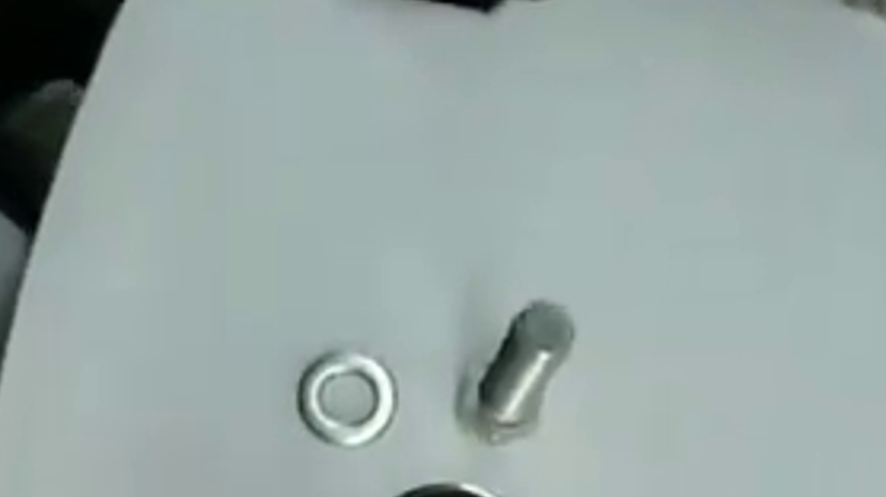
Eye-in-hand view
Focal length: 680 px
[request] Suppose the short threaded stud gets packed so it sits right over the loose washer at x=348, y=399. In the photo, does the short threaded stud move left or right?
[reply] left
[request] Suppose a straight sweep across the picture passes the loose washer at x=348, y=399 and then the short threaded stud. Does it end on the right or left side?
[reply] right
